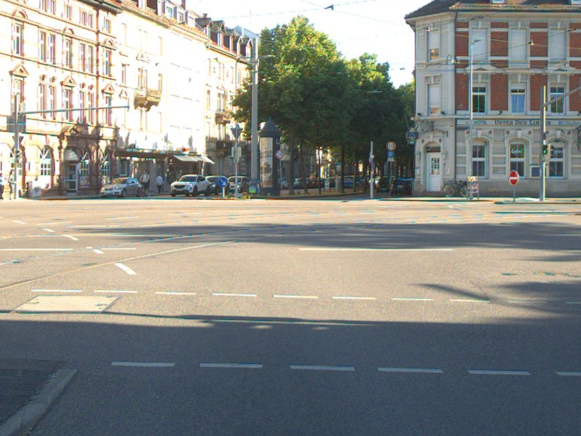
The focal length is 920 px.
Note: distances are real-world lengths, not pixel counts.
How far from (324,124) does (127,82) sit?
17.5 meters

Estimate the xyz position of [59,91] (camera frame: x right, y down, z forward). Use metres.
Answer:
(-16.94, -8.81, 66.52)

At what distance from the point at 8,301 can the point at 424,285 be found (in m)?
5.26

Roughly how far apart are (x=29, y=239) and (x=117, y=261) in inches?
186

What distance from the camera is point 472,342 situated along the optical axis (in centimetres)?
837

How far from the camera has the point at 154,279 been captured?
11981 mm

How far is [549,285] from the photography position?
12.5 meters

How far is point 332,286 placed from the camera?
1172 centimetres

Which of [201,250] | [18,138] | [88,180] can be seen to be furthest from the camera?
[88,180]

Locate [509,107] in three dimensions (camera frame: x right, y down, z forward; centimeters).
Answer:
(1383, -669, 5806)

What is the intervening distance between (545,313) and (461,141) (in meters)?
49.1

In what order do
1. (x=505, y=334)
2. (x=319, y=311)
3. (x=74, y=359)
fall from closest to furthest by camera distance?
1. (x=74, y=359)
2. (x=505, y=334)
3. (x=319, y=311)

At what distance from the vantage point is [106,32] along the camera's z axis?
2896 inches

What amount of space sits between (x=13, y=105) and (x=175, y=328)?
52.2 metres

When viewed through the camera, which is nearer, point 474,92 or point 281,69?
point 474,92

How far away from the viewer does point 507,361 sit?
7.59m

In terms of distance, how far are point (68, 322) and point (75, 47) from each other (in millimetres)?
63306

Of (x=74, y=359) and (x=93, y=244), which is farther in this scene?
(x=93, y=244)

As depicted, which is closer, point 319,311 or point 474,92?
point 319,311

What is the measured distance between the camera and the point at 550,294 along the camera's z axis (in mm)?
11601

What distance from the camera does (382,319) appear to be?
30.6 ft

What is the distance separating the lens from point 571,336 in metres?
8.70

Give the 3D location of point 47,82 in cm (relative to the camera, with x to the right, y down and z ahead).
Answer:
(-1739, -927, 6474)
